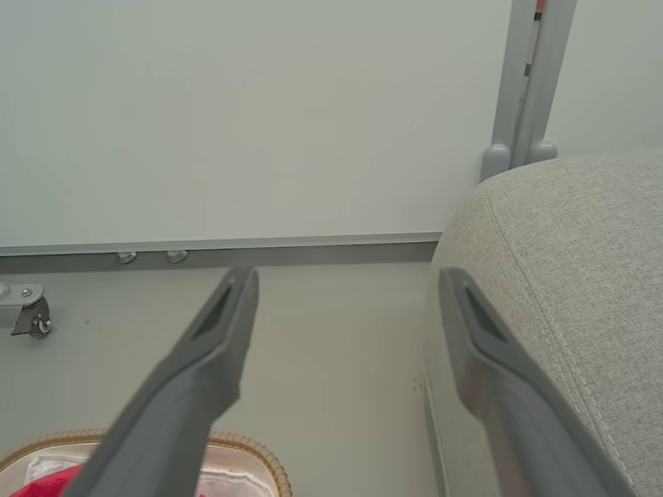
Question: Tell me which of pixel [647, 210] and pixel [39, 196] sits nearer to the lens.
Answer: pixel [647, 210]

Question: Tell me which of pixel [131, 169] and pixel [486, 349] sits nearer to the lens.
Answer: pixel [486, 349]

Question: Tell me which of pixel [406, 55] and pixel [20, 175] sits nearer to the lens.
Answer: pixel [406, 55]

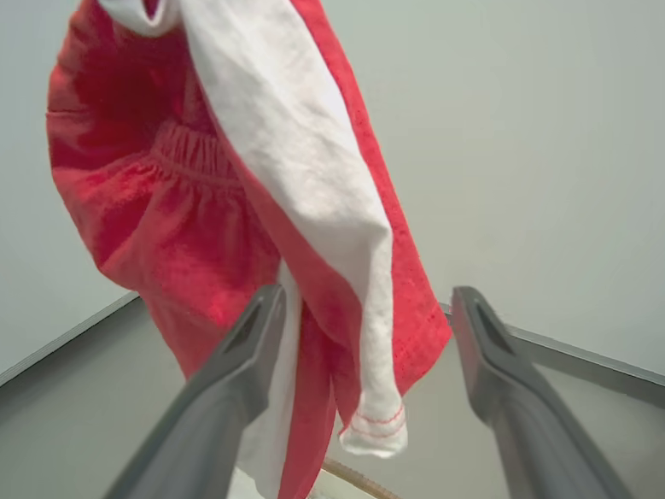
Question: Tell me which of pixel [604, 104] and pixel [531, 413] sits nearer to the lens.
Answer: pixel [531, 413]

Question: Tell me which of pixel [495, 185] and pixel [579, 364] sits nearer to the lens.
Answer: pixel [495, 185]

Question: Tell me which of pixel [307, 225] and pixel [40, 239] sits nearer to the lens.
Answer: pixel [307, 225]

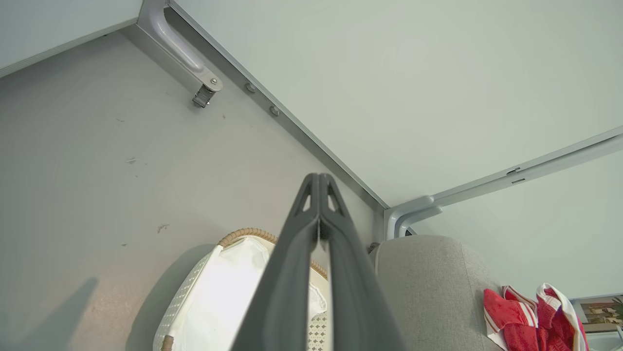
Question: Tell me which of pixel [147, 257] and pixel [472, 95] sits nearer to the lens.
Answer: pixel [147, 257]

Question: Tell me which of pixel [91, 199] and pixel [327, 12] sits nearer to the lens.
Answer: pixel [91, 199]

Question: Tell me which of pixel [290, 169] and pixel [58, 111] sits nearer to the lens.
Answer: pixel [58, 111]

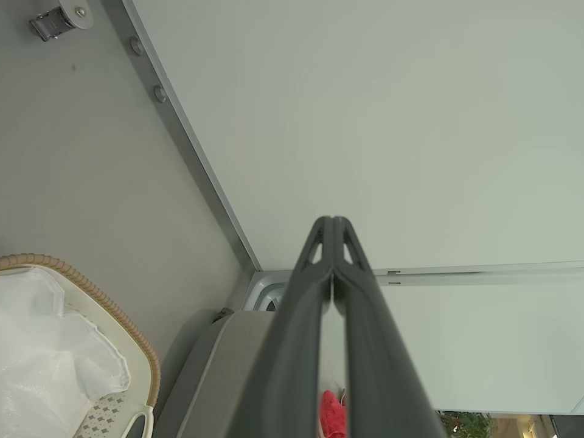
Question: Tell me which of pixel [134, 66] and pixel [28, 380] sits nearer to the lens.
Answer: pixel [28, 380]

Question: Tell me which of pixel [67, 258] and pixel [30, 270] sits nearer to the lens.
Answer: pixel [30, 270]

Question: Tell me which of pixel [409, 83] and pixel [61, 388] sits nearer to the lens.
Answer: pixel [61, 388]

